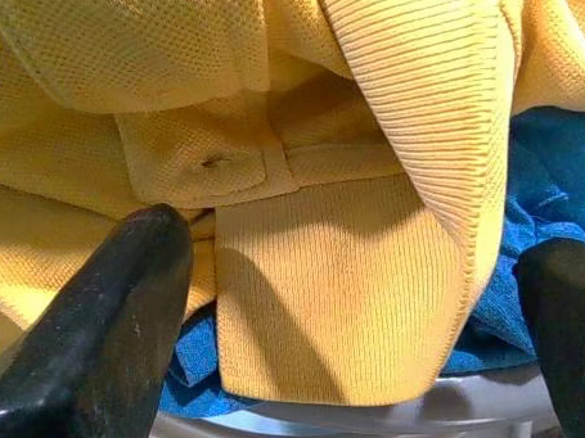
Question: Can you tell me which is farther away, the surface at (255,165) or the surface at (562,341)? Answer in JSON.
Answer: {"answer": "surface at (255,165)"}

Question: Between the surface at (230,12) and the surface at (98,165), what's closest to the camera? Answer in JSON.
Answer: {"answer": "surface at (230,12)"}

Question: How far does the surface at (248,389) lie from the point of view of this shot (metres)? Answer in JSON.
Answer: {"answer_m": 0.123}

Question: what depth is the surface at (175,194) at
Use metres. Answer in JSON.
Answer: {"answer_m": 0.113}

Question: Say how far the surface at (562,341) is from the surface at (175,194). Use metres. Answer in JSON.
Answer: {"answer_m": 0.080}

